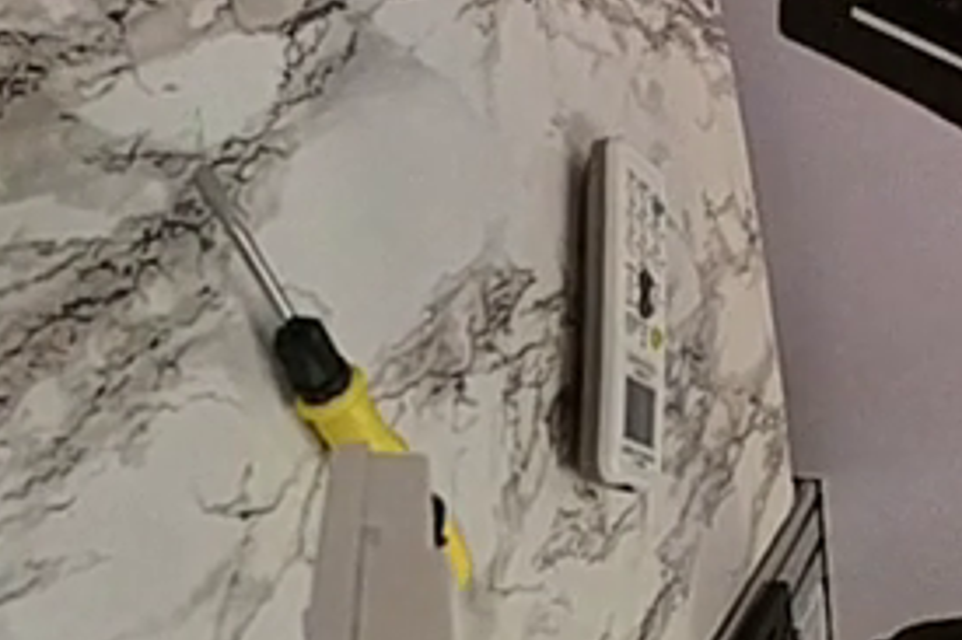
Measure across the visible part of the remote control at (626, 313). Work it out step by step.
Actual size ≈ 12.9 cm
Opposite edges: (626, 145), (626, 487)
Size in the image = 487 - 145 = 342 px
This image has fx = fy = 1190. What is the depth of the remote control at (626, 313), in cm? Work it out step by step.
Depth = focal length × actual size / size in the image = 1190 × 12.9 / 342 = 44.9 cm
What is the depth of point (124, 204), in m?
0.252
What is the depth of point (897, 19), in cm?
26.9
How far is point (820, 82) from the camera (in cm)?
63.3
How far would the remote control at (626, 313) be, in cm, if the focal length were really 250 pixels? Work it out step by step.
Depth = focal length × actual size / size in the image = 250 × 12.9 / 342 = 9.4 cm
